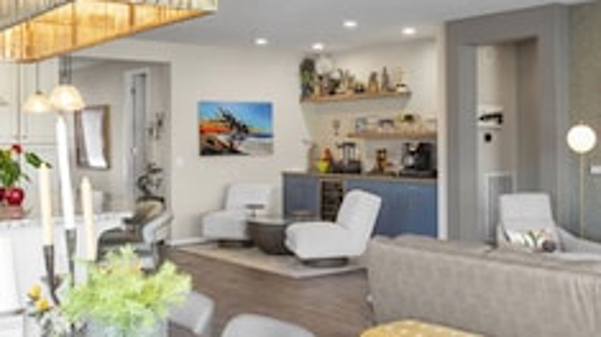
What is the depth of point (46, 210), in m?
2.117
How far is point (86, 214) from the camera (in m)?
2.075
